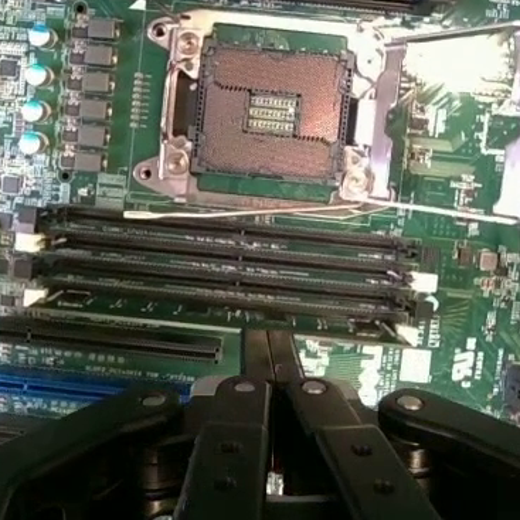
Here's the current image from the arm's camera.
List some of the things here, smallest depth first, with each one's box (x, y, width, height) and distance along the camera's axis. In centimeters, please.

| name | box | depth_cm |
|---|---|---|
| cylindrical capacitor | [24, 64, 30, 24] | 21.2 |
| cylindrical capacitor | [28, 23, 30, 27] | 21.2 |
| cylindrical capacitor | [20, 99, 31, 24] | 21.3 |
| cylindrical capacitor | [18, 132, 30, 24] | 21.3 |
| black RAM slot | [47, 230, 360, 48] | 21.8 |

